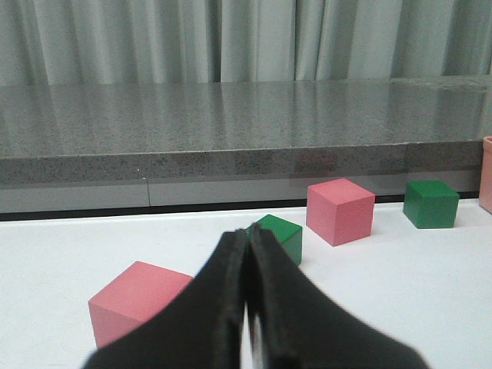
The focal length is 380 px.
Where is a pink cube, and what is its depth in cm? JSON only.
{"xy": [340, 207], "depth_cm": 45.1}
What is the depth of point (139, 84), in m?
1.105
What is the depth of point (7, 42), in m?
1.060
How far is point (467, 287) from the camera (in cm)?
39.6
